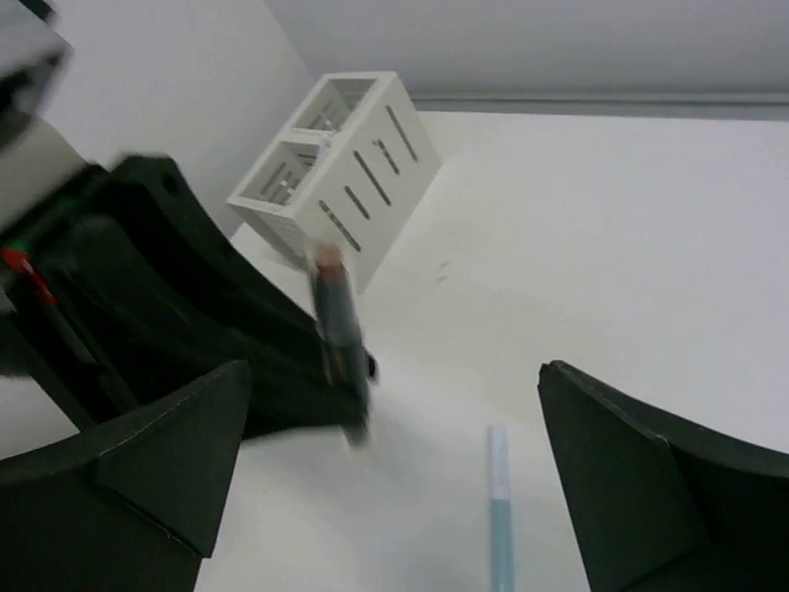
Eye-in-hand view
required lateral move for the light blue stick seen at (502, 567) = Right.
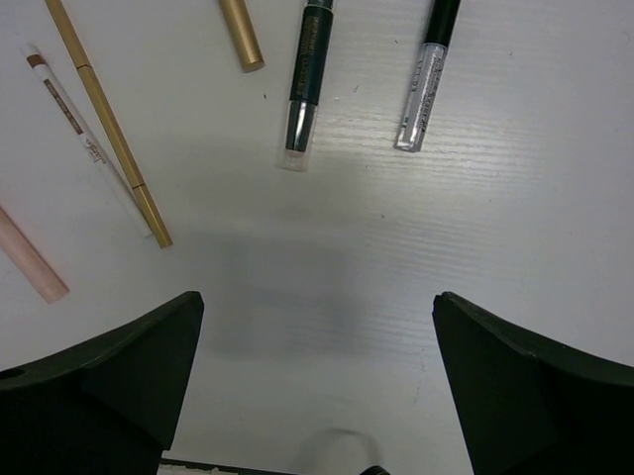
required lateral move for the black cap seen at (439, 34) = Right.
